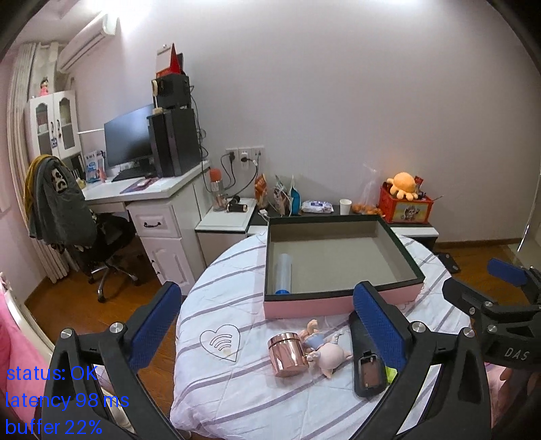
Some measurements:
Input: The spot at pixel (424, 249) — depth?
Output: 41.1 centimetres
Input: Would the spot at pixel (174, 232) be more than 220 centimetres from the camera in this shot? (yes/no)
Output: no
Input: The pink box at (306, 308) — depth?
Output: 29.9 centimetres
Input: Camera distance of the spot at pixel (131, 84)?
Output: 106.7 centimetres
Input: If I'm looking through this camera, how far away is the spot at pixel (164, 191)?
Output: 86.4 centimetres
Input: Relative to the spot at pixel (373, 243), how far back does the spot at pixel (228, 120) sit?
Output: 72.2 centimetres
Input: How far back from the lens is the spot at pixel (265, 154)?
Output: 125.3 centimetres
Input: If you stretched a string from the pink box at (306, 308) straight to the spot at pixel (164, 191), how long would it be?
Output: 81.8 centimetres
